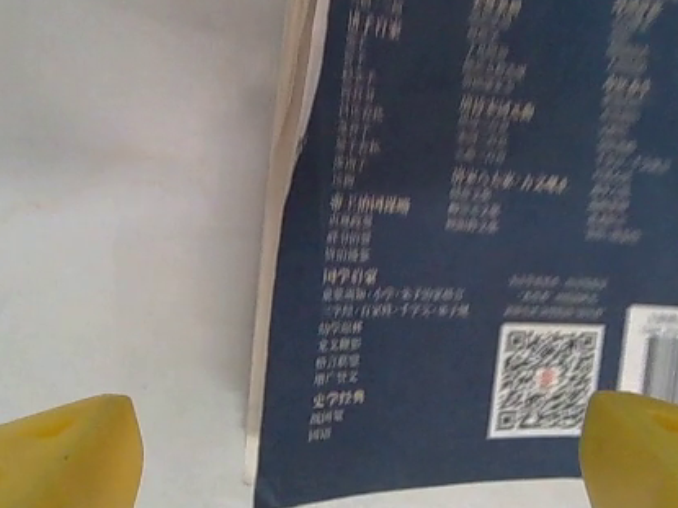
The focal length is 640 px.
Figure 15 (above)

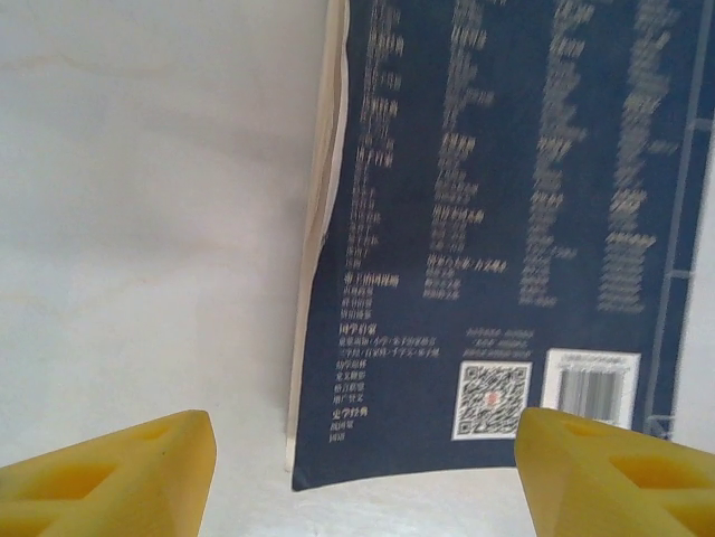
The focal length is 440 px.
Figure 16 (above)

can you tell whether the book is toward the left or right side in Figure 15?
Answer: Right.
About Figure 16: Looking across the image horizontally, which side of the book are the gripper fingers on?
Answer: Left.
